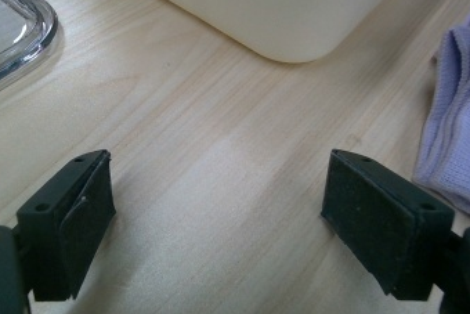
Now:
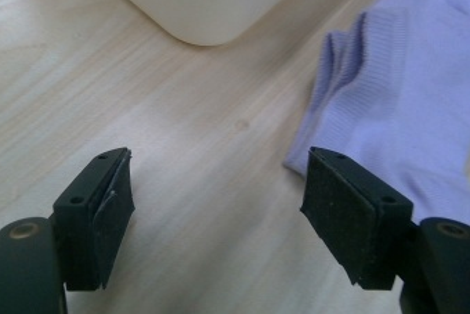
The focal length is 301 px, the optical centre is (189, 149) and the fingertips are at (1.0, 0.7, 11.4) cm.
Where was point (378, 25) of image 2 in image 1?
out of view
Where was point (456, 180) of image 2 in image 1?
out of view
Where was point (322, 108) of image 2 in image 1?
[456, 114]
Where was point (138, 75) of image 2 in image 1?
[233, 97]
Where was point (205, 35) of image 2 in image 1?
[297, 50]
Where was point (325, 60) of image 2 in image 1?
[447, 60]
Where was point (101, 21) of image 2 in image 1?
[188, 49]
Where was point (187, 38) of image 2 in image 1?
[277, 56]
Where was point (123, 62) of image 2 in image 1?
[216, 86]
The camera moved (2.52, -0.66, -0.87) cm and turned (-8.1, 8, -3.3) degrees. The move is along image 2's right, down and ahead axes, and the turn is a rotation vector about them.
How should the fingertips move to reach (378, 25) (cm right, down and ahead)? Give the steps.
Same point in image 1: out of view, so can't triangulate
Estimated depth ≈ 12.0 cm
Right of the camera = (x - centre x) × depth / focal length = (378 - 189) × 12.0 / 301 = 7.5 cm
Down from the camera = (y - centre y) × depth / focal length = (25 - 149) × 12.0 / 301 = -4.9 cm
From the fingertips = (right, down, depth) - fingertips = (7.5, -4.9, 12.0) - (1.0, 0.7, 11.4) = (6.5, -5.6, 0.6) cm
Would the fingertips close on that exact spot? no
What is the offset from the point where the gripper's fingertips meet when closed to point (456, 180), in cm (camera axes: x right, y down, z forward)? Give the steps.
Same point in image 1: out of view, so can't triangulate
Estimated depth ≈ 14.0 cm
Right of the camera ≈ 12.6 cm
Down from the camera ≈ 1.5 cm
From the fingertips = (right, down, depth) - fingertips = (12.6, 1.5, 14.0) - (1.0, 0.7, 11.4) = (11.6, 0.8, 2.6) cm
Would the fingertips close on that exact spot? no
